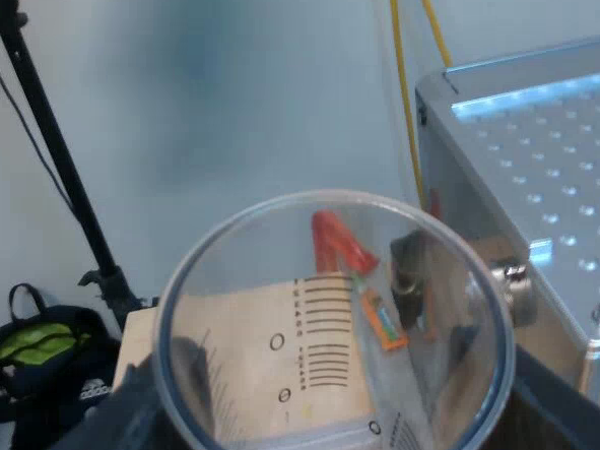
What distance separates point x=580, y=171 from point x=290, y=103? Use inches. No need to be exact. Number only. -> 36
please estimate depth for point x=486, y=3
Use inches. No need to be exact. Number only. -> 43
which is deeper point x=8, y=407 or point x=207, y=73 -> point x=8, y=407
What's the depth to point x=8, y=425? Use inches. No need to be exact. Number only. -> 63
How far is point x=580, y=171 from me, looking through this camera? Use inches. No need to be exact. Number only. -> 13
Straight-line distance, point x=486, y=3 to point x=8, y=425? Use inches. No need to be exact. Number only. -> 59
Point x=290, y=103 or point x=500, y=150: which one is farther away from the camera? -> point x=290, y=103
Based on this photo, what's the distance between point x=8, y=407 and point x=500, y=150? Use inches. No need to be exact. Number only. -> 63
